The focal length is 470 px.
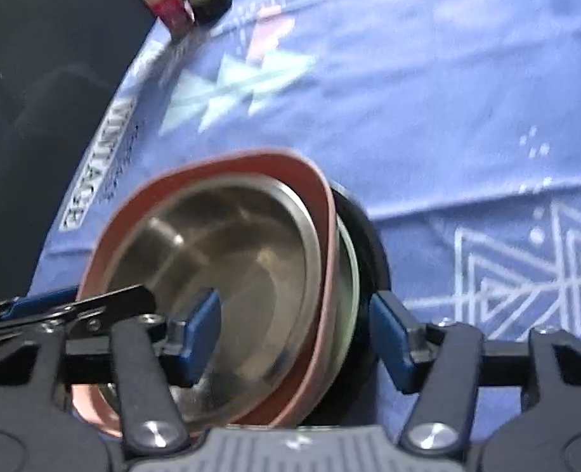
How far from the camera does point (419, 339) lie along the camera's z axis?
0.317ft

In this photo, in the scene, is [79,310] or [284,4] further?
[284,4]

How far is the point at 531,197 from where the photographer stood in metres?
0.236

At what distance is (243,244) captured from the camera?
21.0cm

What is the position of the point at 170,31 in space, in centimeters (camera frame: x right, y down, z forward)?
(-15.2, -25.5, 54.0)

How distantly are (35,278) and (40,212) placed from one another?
197 mm

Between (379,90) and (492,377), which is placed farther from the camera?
(379,90)

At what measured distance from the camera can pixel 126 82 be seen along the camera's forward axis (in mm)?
536

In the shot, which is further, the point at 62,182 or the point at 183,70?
the point at 62,182

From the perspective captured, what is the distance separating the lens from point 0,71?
0.510 meters

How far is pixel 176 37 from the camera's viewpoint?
0.542 m

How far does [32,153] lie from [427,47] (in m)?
0.512

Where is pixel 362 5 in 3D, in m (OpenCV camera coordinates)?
(0.067, -0.213, 0.397)

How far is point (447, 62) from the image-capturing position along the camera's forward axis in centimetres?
31.5

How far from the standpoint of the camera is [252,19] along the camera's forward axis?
47.3cm

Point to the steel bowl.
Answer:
(228, 279)

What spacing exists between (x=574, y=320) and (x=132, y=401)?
20.3 cm

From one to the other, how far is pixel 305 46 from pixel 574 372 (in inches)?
15.19
